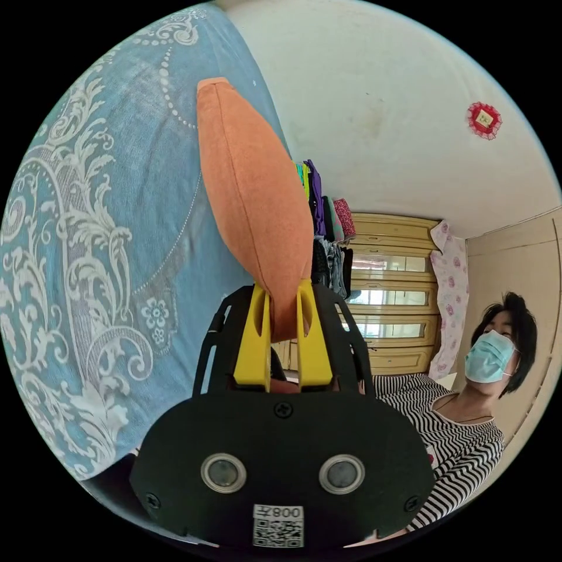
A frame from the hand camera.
how much deeper in the frame is the spot at pixel column 177, row 305 than the spot at pixel column 233, row 337
[cm]
Answer:
15.1
Would the spot at pixel column 365, row 193 be more than 330 centimetres from the camera in this shot? Reply YES or NO.
Answer:
NO
Guess how far the spot at pixel column 328, row 249 is from the lens. [cm]
Answer:
130.0
Find the distance between the spot at pixel column 151, row 333 and the camera. [cm]
Answer:
18.0
Is the spot at pixel column 339, row 350 less than 4.1 centimetres from the camera? Reply YES or NO.
Answer:
NO
Quick one: depth of the spot at pixel column 333, row 205, in cm?
Answer:
146.1
how far between the spot at pixel column 339, row 350 and the spot at pixel column 365, row 193
[cm]
Answer:
190.7
